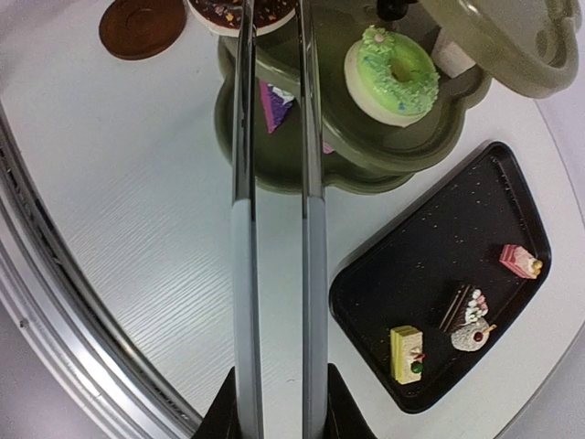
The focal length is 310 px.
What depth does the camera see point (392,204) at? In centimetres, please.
The distance between the lens and point (392,204) is 35.4 cm.
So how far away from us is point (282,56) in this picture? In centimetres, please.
From the lens, point (282,56) is about 18.7 cm away.
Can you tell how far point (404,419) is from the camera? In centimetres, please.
In this image, the depth of point (404,419) is roughly 35.8 cm.
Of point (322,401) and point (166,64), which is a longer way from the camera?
Given point (322,401) and point (166,64), the farther one from the lens is point (166,64).
